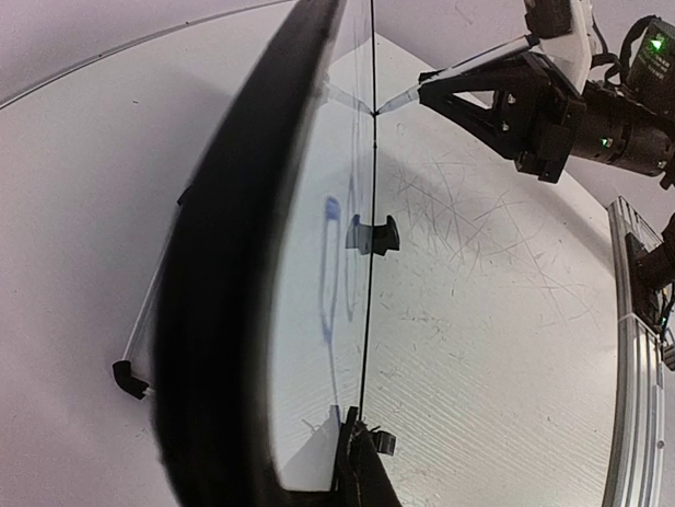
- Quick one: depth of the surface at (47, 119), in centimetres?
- roughly 25.5 cm
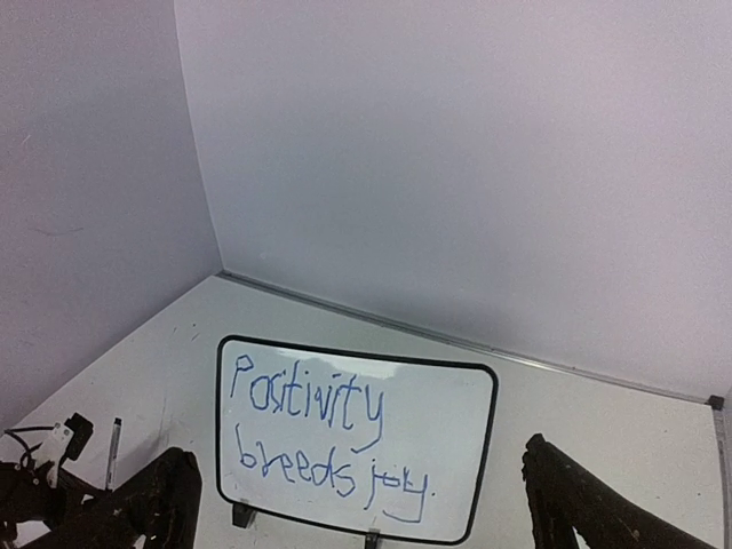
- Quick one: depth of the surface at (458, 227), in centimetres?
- roughly 59.9 cm
